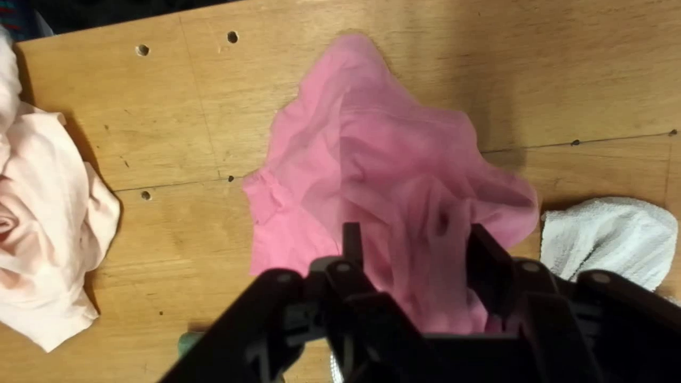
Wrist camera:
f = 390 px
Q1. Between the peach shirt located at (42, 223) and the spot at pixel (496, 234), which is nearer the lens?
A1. The spot at pixel (496, 234)

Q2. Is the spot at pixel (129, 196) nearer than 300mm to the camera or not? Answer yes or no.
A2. No

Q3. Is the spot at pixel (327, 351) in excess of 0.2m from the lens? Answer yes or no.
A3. Yes

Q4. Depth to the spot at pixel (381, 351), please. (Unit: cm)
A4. 8.2cm

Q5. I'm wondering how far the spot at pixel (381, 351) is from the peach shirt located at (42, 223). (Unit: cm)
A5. 38.7cm

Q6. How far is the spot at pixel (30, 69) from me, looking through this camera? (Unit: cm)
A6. 35.1cm

